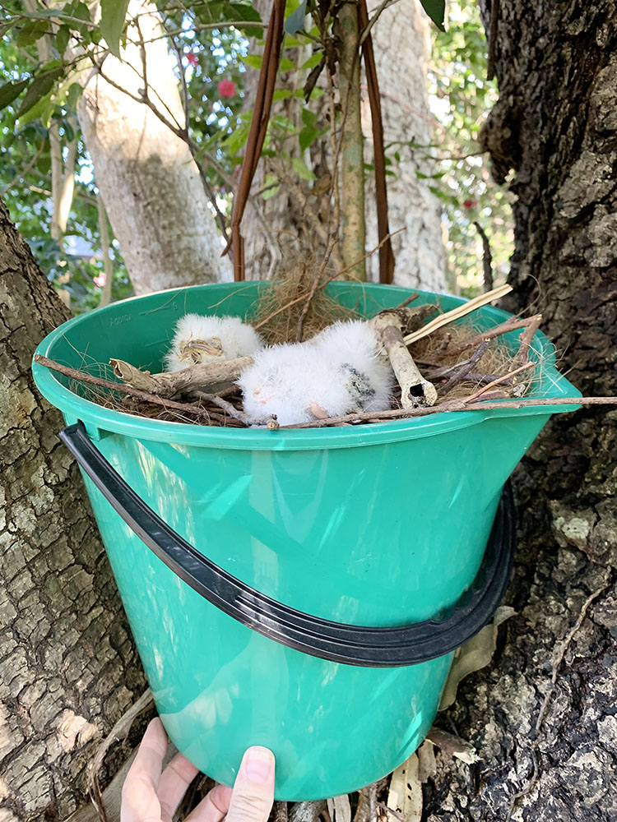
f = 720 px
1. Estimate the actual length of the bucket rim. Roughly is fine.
10 inches.
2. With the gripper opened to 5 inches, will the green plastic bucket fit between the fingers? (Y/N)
N.
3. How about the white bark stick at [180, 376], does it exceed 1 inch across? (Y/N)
N.
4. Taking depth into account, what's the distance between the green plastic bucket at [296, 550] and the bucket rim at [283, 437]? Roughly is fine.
3 inches.
